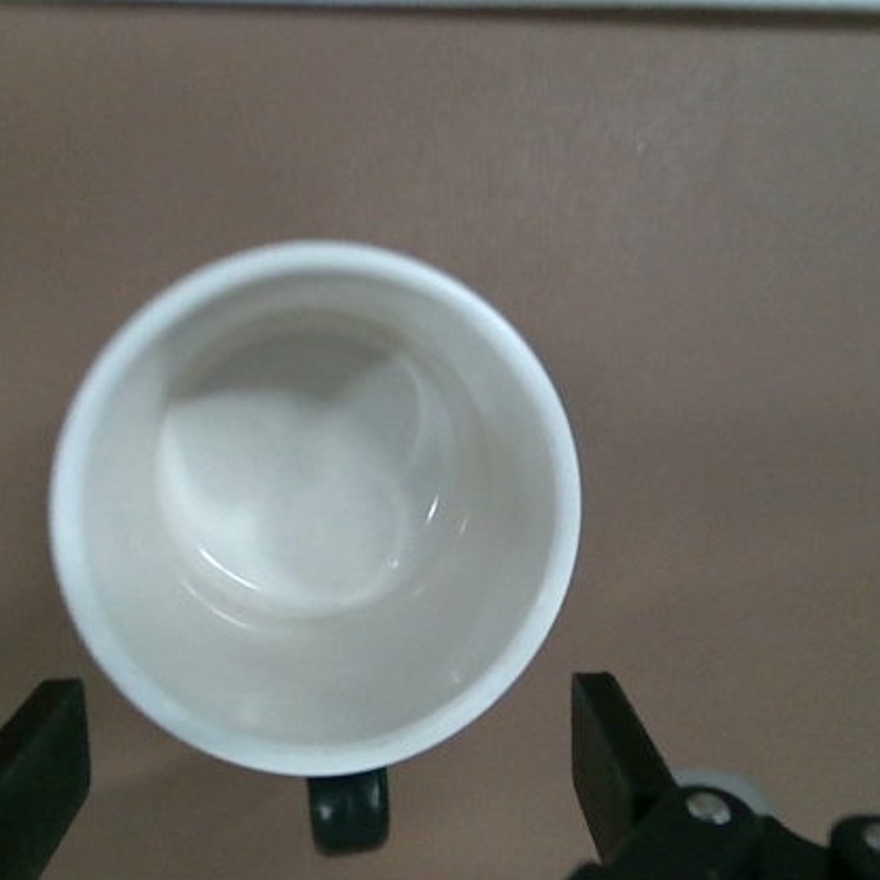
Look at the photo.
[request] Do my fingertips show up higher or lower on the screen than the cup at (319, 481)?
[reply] lower
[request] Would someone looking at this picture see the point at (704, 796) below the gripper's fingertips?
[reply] yep
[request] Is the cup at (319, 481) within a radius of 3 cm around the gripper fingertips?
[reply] nope
